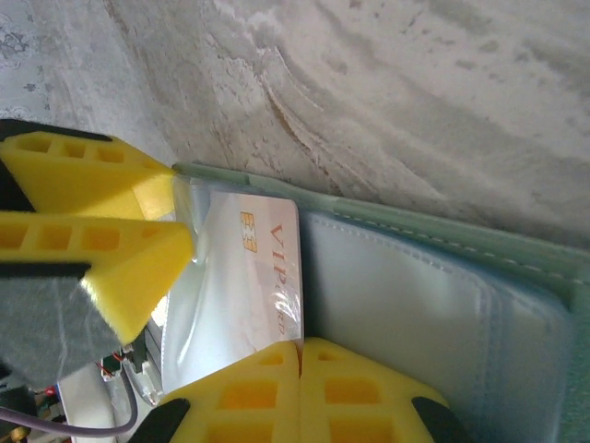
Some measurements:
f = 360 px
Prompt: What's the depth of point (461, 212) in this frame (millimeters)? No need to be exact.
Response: 64 mm

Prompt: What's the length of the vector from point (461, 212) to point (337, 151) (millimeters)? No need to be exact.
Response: 32 mm

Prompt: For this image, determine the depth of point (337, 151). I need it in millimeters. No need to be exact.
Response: 85 mm

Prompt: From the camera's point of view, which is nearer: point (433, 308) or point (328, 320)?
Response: Point (433, 308)

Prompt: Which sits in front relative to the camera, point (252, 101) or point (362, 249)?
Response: Point (362, 249)

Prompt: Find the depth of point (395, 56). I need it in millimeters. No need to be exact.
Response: 68 mm

